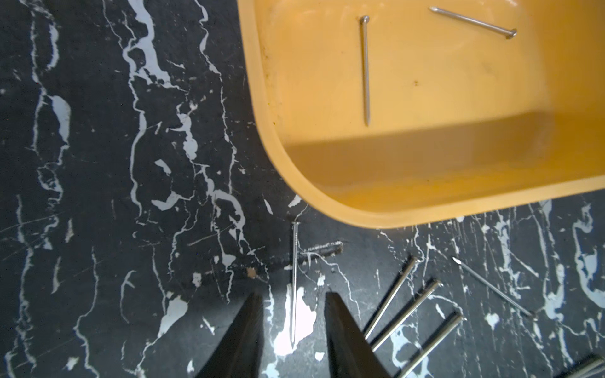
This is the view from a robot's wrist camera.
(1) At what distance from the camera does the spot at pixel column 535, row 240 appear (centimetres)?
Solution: 16.2 centimetres
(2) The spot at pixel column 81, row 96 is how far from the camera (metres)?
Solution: 0.124 metres
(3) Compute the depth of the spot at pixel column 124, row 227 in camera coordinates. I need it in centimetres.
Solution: 12.2 centimetres
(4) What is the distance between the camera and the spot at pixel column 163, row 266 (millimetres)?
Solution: 123 millimetres
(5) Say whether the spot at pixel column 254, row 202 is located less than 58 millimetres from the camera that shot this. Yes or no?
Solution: no
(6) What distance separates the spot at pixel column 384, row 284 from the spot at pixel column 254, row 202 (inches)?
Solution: 4.0 inches
